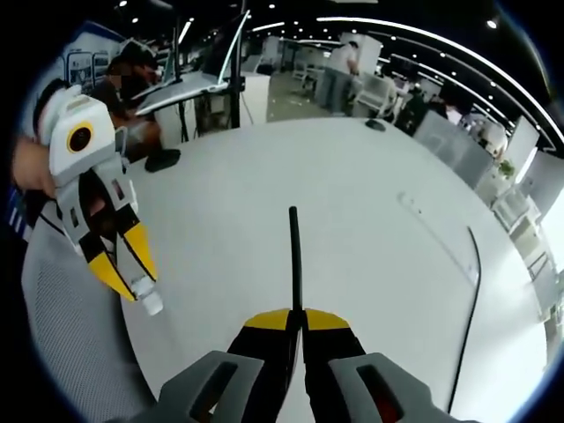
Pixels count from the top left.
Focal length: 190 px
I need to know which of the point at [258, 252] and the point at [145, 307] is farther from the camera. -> the point at [258, 252]
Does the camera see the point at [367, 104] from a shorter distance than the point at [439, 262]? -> no
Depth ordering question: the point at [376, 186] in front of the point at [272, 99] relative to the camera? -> yes
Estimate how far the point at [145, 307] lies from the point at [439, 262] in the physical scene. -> 0.453m
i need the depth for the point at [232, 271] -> 0.235m
